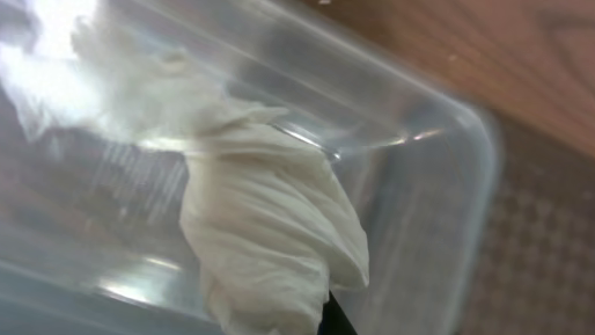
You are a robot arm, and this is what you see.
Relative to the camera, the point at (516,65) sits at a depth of 0.266 m.
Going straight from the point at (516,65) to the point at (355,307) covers 0.203 m.
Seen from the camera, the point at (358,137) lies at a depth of 0.230 m.
